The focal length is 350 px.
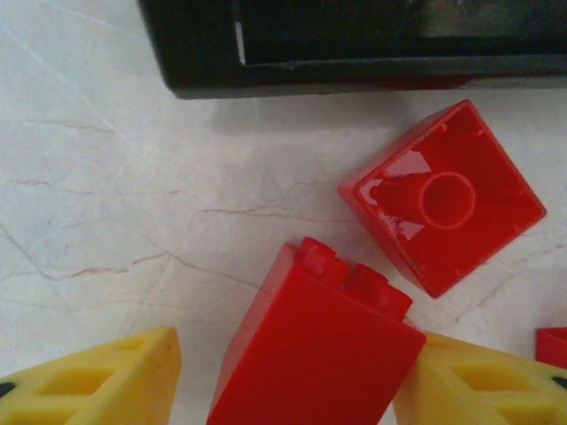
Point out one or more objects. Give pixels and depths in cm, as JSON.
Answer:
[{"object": "red brick", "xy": [310, 363], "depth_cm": 6.9}, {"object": "black bin", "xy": [354, 43], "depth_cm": 6.1}]

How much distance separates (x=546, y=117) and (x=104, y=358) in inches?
5.05

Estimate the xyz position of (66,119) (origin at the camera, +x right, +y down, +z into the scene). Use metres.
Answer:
(-0.058, -0.026, 0.095)

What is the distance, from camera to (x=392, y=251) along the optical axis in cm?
8.3

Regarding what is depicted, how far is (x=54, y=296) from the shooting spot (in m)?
0.099

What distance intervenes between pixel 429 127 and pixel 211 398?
0.095 m

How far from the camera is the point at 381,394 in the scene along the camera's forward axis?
2.79 inches

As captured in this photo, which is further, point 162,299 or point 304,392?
point 162,299

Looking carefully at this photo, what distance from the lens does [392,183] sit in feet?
0.264

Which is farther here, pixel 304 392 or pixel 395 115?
pixel 395 115

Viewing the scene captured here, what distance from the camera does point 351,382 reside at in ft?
0.229

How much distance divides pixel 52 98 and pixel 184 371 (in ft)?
0.280

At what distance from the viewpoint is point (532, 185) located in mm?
99

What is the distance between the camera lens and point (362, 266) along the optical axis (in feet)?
0.261

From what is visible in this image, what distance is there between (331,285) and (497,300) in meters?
0.064

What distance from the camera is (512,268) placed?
0.101 meters

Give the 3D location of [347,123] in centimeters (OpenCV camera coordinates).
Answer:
(1.9, -2.5, 9.6)
